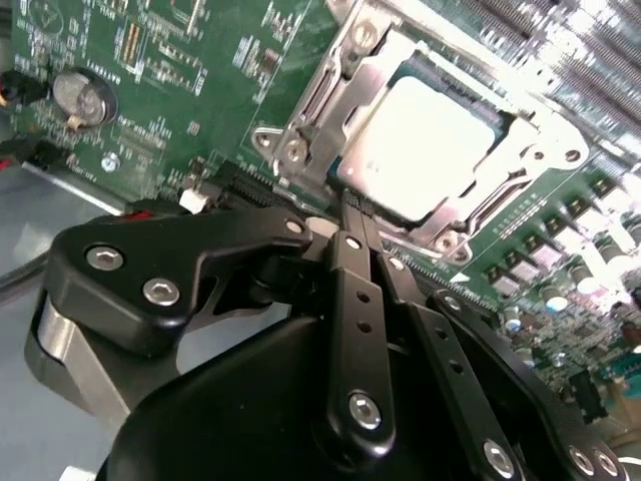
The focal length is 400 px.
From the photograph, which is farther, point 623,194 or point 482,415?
point 623,194

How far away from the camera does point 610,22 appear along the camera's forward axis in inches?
4.31

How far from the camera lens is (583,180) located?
0.140 m

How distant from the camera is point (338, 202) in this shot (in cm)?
15.2

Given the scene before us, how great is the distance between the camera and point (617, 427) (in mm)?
183

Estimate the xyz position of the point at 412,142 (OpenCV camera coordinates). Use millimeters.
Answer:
(31, -32, 133)

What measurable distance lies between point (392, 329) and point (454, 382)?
0.090 feet

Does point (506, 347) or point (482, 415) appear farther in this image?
point (506, 347)

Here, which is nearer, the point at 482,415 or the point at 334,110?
the point at 482,415

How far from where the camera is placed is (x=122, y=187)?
0.175 meters

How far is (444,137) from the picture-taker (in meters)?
0.131

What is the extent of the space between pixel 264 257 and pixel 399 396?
0.160 feet

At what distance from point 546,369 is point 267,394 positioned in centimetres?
19.2

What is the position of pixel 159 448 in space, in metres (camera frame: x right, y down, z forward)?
(-0.021, 0.027, 0.051)

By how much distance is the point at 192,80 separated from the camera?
14.1cm

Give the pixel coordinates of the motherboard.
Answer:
(151, 60)

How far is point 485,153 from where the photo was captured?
133 mm

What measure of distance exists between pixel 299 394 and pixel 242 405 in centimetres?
1.1
